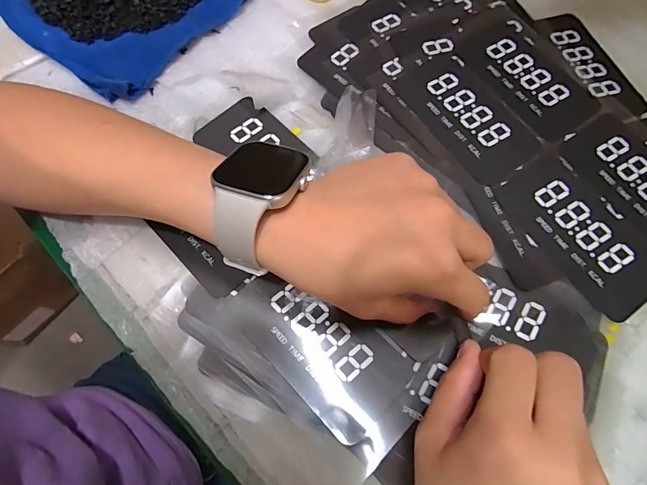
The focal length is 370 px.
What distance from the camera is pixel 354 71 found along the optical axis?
0.29 meters

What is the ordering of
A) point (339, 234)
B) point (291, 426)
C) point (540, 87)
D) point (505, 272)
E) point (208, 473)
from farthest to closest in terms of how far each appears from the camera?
point (208, 473)
point (540, 87)
point (505, 272)
point (291, 426)
point (339, 234)

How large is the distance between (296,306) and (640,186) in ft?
0.83

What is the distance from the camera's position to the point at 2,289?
2.610 feet

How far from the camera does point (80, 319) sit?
1.02 meters

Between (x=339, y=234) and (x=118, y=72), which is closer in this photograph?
(x=339, y=234)

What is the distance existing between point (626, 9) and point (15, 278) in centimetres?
110.0

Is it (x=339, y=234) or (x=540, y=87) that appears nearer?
(x=339, y=234)

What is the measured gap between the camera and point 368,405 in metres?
0.21

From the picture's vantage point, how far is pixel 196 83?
0.963ft

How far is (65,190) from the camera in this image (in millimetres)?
204

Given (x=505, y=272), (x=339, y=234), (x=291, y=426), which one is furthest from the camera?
(x=505, y=272)

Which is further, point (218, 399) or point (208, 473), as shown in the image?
point (208, 473)

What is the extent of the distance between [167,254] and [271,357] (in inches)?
3.91

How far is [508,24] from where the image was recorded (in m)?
0.30

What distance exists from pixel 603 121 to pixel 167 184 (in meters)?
0.31

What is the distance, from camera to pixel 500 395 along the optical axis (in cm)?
15.9

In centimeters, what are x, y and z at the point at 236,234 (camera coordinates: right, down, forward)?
(-4.1, -0.4, 17.2)

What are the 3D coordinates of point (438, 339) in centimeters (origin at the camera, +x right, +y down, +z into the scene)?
(7.1, 6.0, 22.8)

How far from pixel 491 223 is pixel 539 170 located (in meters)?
0.06

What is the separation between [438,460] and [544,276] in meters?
0.14

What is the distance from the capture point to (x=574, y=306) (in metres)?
0.23

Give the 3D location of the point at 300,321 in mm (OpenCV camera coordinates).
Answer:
(-15, 50, 231)
